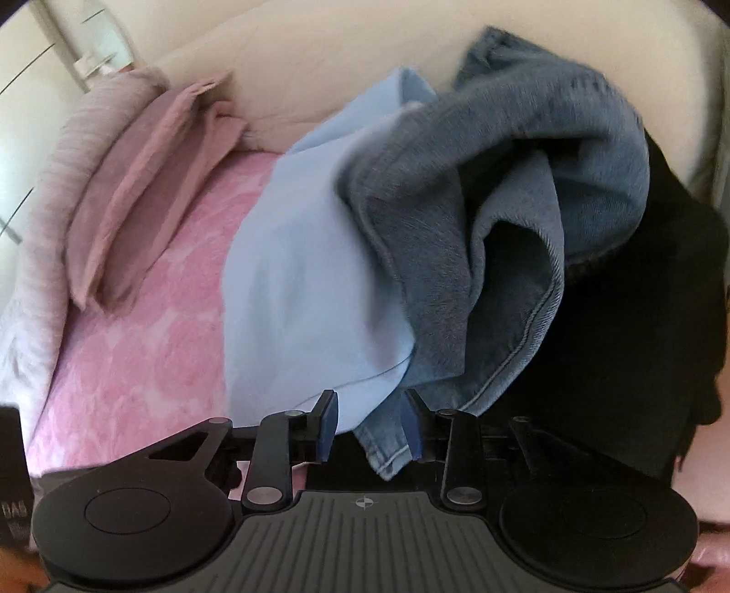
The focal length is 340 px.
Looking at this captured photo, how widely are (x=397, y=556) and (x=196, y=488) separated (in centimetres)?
4.0

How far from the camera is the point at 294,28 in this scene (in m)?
0.36

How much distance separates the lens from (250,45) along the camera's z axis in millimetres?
406

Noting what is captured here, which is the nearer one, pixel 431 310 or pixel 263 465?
pixel 263 465

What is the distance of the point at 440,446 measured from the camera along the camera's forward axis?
3.52 inches

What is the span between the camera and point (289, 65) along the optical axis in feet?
1.34

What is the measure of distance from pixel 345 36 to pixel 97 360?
0.64 metres

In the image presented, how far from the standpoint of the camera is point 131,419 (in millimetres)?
357

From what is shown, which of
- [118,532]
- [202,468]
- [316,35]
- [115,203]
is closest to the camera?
[118,532]

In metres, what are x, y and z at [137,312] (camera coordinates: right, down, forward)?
(-0.368, -0.003, 0.456)

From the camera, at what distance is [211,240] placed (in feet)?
1.53

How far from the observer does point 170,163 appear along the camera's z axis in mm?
517

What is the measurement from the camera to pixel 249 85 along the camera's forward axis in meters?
0.47

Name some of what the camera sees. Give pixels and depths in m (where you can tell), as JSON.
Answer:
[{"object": "black garment", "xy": [639, 329]}, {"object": "shirt", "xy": [301, 292]}, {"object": "striped pink bolster", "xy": [55, 183]}, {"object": "jeans", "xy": [493, 256]}, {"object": "cream padded headboard", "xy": [320, 59], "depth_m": 0.388}]

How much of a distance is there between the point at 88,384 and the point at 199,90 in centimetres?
56.7

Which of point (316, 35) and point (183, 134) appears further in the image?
point (183, 134)

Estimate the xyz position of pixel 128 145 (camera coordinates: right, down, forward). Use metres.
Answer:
(-0.429, -0.306, 0.444)

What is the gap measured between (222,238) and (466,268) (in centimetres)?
41.0
